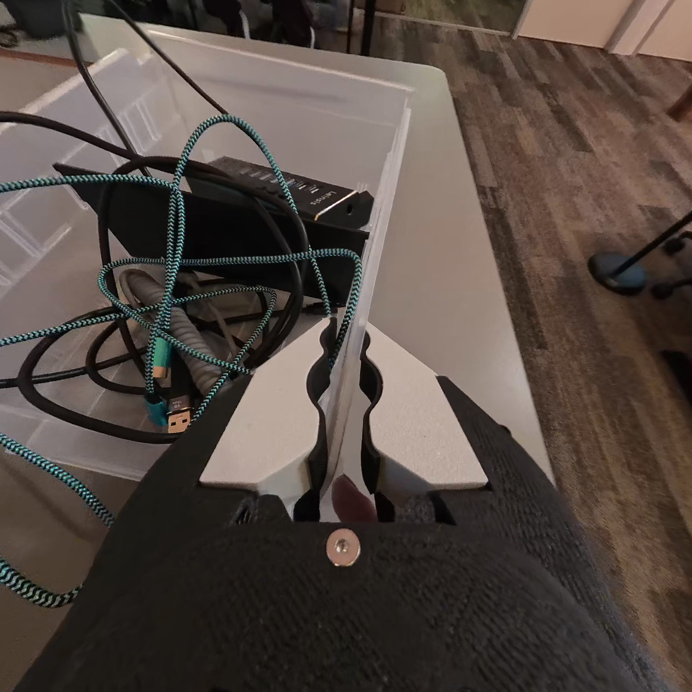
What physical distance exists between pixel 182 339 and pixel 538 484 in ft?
0.540

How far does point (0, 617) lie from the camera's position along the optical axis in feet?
0.455

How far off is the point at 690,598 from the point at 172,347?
1.364 meters

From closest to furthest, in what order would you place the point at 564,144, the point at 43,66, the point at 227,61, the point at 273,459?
the point at 273,459 → the point at 227,61 → the point at 43,66 → the point at 564,144

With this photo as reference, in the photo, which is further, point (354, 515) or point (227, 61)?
point (227, 61)

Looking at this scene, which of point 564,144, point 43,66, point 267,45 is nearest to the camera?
point 43,66

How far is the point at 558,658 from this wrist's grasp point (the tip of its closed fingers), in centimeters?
13.0

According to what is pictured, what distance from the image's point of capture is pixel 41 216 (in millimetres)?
181

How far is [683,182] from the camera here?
5.831 feet

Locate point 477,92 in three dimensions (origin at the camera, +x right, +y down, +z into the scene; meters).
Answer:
(0.963, -1.852, 2.123)

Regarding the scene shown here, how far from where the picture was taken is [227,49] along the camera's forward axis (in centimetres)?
21.2

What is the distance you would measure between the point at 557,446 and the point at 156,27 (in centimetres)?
137.7

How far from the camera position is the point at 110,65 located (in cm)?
19.2

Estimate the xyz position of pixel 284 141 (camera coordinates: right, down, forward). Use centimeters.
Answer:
(-5.5, -18.4, 26.1)

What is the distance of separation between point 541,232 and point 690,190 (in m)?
1.213

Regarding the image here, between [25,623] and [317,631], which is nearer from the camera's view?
[317,631]

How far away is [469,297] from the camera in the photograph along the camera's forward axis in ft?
0.859

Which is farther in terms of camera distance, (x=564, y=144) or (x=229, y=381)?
(x=564, y=144)

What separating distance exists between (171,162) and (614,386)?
4.673ft

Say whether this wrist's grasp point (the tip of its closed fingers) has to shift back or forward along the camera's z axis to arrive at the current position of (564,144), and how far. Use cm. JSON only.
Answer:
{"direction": "forward", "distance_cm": 172.0}

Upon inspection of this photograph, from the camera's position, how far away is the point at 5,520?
15.6 cm

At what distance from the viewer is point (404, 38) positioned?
2.511 m

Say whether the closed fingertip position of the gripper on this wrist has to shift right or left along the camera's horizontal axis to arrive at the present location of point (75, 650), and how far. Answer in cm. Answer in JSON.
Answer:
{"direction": "left", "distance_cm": 3.9}

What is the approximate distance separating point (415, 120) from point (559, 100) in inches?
111.24

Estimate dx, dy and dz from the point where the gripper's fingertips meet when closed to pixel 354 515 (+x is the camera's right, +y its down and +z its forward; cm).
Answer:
(0.5, 11.1, 1.4)

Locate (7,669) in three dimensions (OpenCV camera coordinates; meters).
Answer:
(-0.153, 0.146, 0.131)

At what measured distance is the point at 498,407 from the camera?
21.4 cm
